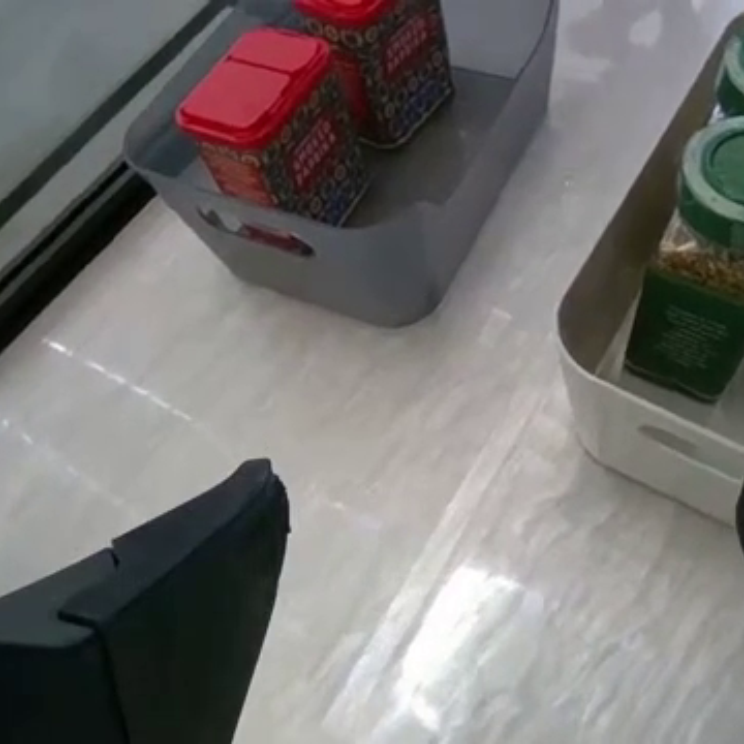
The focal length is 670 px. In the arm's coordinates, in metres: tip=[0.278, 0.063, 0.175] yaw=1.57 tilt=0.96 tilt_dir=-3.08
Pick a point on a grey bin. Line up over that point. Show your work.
Grey bin: pixel (404, 269)
Where the gripper would land: (520, 683)
Gap right in the image: about -0.039 m
Gap up in the image: about 0.149 m
Image right, in the arm's axes = (cos(yaw), sin(yaw)) = (cos(1.57), sin(1.57)) = (0.001, 1.000)
Image up, in the arm's axes = (-sin(yaw), cos(yaw)) = (-1.000, 0.001)
Move = gap right * image right + gap up * image up = -0.039 * (0.001, 1.000) + 0.149 * (-1.000, 0.001) = (-0.149, -0.039) m
Goal = tip + move = (0.278, 0.063) + (-0.149, -0.039) = (0.129, 0.024) m
Distance to move = sqrt((-0.149)^2 + (-0.039)^2) = 0.154 m
Lined up to begin with (within 0.02 m)? 0.154 >= 0.02, so no
